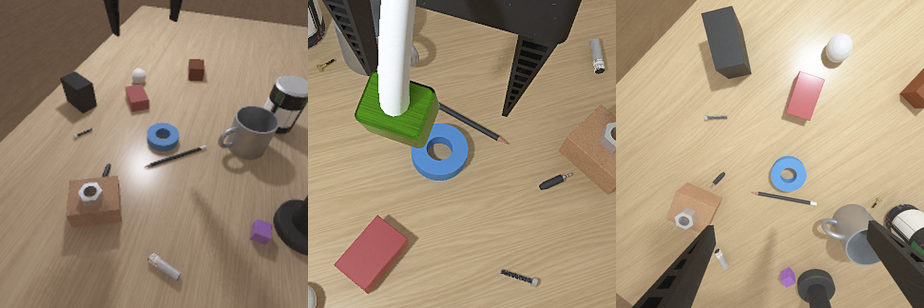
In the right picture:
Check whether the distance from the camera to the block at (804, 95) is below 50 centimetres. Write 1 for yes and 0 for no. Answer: 1
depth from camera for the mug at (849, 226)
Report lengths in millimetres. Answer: About 304 millimetres.
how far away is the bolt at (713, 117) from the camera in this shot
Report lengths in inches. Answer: About 12.4 inches.
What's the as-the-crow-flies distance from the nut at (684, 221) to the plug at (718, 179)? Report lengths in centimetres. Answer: About 10.0 centimetres.
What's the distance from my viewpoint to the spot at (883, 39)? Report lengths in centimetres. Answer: About 27.6 centimetres.
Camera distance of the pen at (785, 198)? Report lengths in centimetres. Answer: About 35.1 centimetres.
